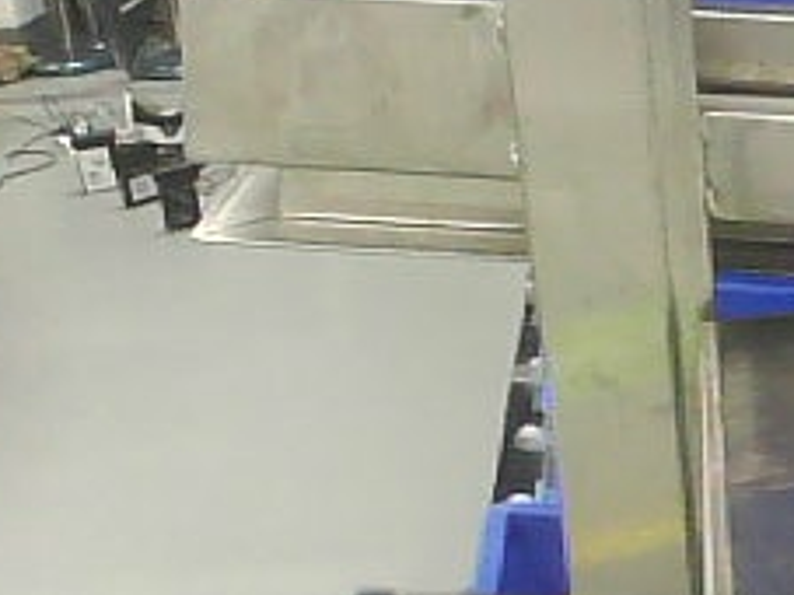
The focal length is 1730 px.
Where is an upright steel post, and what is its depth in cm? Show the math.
Position in the image: (603, 85)
Edge pixels: (518, 116), (692, 101)
Size in the image = √((692 − 518)² + (116 − 101)²) = 175 px
Actual size ≈ 6.0 cm
Distance = focal length × actual size ÷ size in the image = 1730 × 6.0 ÷ 175 = 59.3 cm
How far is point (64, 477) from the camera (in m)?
2.35
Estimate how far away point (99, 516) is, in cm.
222.4
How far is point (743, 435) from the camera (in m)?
0.52
